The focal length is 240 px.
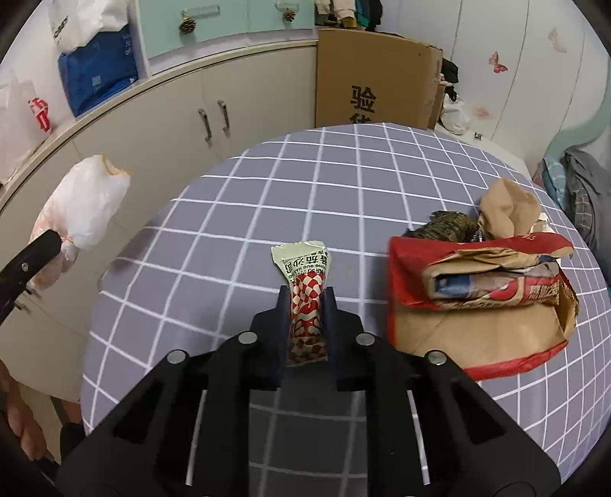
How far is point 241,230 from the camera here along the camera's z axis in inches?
6.22

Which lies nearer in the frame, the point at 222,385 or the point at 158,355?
the point at 222,385

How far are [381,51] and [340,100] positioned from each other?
271mm

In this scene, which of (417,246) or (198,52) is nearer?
(417,246)

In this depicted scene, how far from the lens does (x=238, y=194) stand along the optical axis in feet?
0.598

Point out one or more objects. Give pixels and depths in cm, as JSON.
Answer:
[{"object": "table", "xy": [343, 183], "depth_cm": 19.0}]

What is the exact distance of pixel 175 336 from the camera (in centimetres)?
10.9

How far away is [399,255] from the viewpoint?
0.106m

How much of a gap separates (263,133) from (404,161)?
2.215 feet

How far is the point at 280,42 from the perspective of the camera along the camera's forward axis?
66.9 cm

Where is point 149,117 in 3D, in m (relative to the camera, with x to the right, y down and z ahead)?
(-0.373, -0.281, 0.416)

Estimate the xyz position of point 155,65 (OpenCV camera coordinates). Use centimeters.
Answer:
(-40.6, -45.8, 40.9)

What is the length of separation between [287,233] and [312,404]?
10.6cm

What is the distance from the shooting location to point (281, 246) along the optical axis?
0.485 feet

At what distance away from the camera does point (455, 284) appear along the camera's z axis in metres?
0.074

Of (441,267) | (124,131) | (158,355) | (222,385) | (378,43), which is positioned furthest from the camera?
(378,43)

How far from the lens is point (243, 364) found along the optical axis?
0.066 m

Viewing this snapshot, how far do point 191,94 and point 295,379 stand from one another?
2.113 ft
